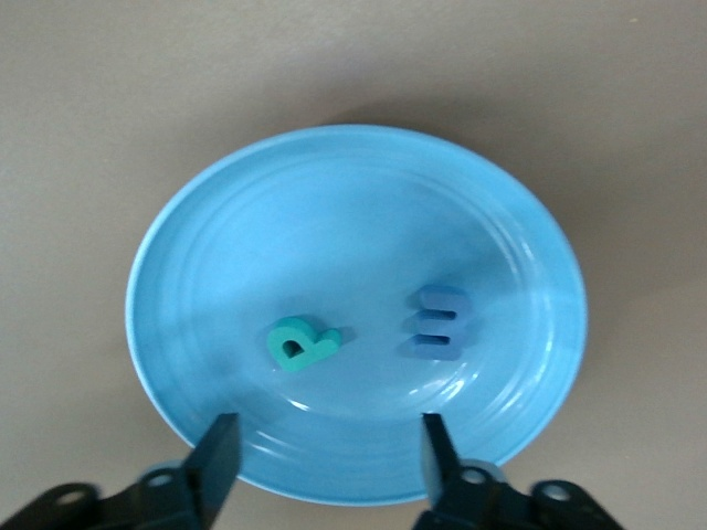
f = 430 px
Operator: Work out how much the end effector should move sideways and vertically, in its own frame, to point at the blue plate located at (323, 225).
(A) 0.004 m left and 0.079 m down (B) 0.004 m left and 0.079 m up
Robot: B
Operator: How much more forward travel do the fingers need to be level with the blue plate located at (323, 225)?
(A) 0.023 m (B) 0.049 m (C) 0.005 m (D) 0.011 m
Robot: A
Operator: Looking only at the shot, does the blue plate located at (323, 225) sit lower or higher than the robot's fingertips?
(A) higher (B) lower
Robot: A
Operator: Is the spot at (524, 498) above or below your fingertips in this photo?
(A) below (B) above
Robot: A
